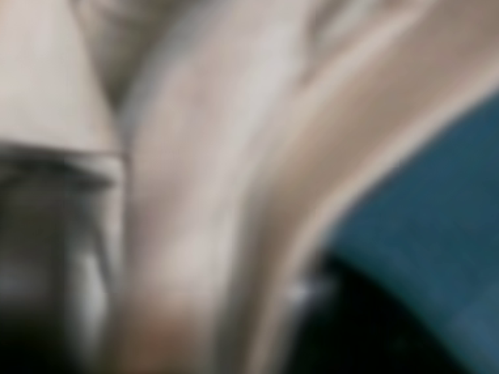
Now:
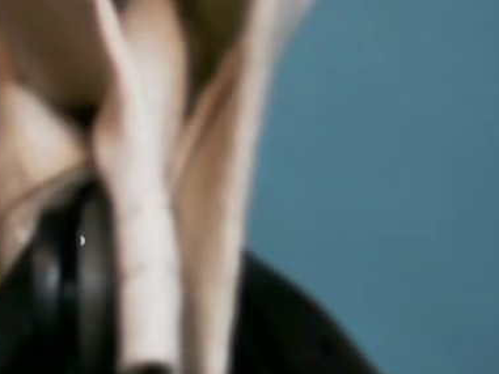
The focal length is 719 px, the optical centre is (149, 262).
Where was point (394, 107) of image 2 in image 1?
out of view
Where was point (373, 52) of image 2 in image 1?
out of view
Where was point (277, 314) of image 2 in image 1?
on the gripper
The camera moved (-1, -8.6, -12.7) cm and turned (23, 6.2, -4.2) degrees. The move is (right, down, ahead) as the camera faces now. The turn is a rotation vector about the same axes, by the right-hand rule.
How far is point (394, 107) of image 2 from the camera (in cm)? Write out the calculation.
In image 1: out of view, so can't triangulate
Depth by eye ≈ 22.1 cm
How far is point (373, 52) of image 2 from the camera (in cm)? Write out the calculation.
In image 1: out of view, so can't triangulate
Depth by eye ≈ 22.7 cm
